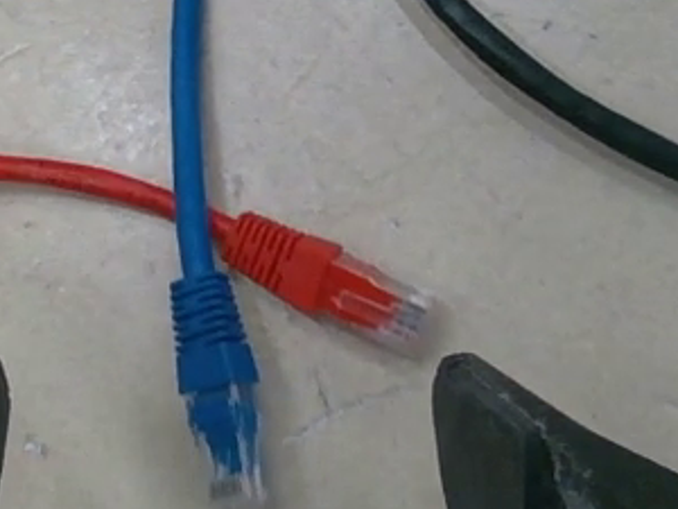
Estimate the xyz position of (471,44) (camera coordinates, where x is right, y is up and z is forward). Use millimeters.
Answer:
(25, 41, 195)

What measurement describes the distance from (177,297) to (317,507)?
51 mm

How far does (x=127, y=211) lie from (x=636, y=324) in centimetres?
10.4

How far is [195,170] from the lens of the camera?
0.194 metres

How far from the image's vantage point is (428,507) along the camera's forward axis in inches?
7.65

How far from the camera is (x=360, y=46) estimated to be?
0.674ft

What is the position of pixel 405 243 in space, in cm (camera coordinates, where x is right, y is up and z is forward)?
(1.3, 0.2, 20.0)

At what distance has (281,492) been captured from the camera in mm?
196

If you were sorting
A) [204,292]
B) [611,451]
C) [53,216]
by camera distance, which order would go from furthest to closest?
[53,216], [204,292], [611,451]

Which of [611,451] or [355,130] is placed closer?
[611,451]

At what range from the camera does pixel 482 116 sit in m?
0.202

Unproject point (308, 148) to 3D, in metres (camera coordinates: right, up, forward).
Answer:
(-0.007, 0.022, 0.204)

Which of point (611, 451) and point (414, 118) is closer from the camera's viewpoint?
point (611, 451)

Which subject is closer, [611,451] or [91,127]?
[611,451]

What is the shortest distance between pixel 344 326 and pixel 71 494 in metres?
0.067

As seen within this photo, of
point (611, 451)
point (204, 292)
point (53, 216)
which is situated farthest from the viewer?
point (53, 216)

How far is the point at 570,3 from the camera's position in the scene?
8.00 inches

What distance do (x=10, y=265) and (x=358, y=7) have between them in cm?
9.2

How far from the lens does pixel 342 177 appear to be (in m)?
0.203

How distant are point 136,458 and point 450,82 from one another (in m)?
0.100

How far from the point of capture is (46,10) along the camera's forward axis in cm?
21.1

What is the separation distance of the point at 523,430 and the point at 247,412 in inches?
2.40

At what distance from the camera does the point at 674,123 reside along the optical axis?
0.654ft
